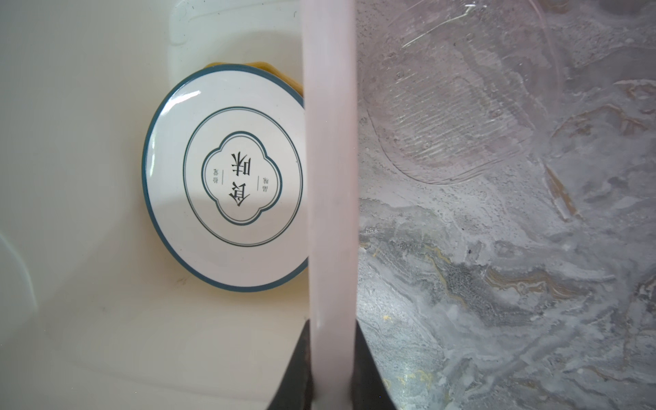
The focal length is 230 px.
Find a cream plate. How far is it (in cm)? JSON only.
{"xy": [224, 148], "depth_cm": 21.4}
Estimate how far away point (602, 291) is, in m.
0.207
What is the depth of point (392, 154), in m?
0.225
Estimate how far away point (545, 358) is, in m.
0.224
